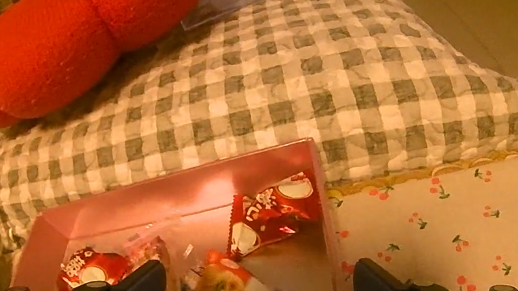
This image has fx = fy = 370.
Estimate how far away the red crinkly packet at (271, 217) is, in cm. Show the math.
Actual span ≈ 3.5 cm
Endpoints: (260, 192), (281, 239)
Apparent span = √((281 - 260)² + (239 - 192)²) = 51 px
Depth = focal length · actual span / apparent span = 370 · 3.5 / 51 = 25.4 cm
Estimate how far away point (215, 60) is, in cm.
30.9
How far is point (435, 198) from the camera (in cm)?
23.6
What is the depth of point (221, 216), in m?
0.282
